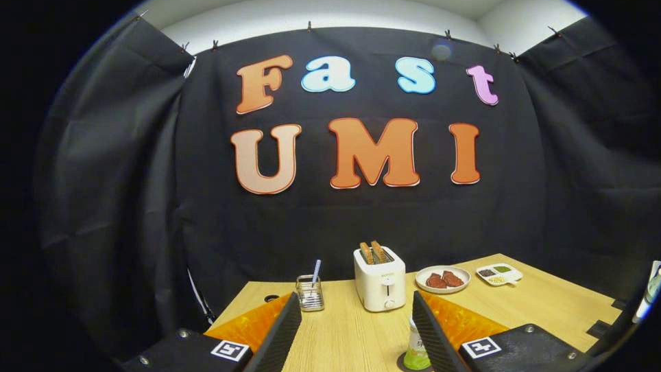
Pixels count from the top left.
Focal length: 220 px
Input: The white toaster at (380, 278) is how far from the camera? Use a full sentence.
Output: The camera is separated from the white toaster at (380, 278) by 19.8 inches.
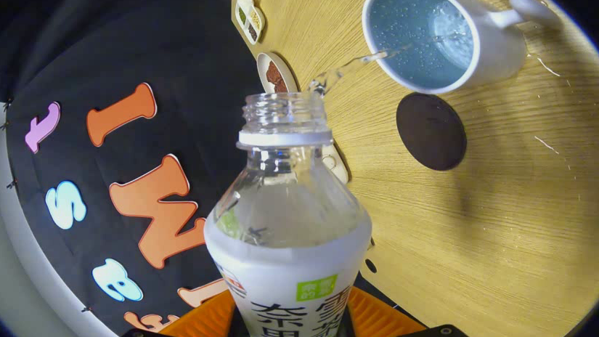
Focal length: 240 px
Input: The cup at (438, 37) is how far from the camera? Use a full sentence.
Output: The camera is separated from the cup at (438, 37) by 5.8 inches.
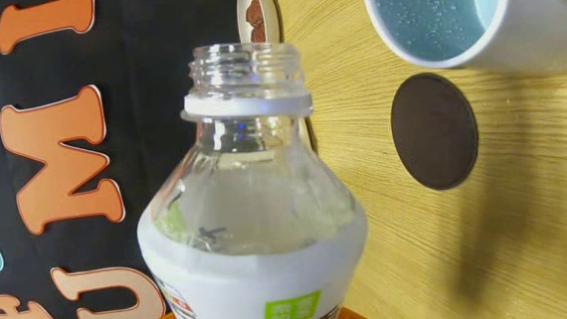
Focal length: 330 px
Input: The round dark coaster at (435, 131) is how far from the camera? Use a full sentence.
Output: The camera is separated from the round dark coaster at (435, 131) by 9.9 inches.
